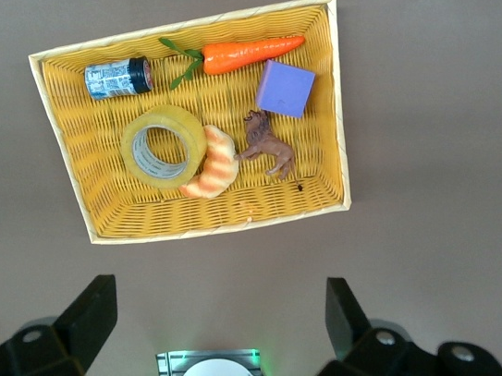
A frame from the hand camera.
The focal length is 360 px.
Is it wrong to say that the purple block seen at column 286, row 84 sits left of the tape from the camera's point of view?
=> yes
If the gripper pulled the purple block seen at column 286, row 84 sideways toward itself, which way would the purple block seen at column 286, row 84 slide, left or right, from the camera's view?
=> left
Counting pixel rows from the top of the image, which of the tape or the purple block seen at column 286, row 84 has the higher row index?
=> the tape
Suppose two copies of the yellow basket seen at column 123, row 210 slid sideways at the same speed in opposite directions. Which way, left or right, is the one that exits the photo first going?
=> left
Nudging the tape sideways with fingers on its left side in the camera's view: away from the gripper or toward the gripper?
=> toward the gripper
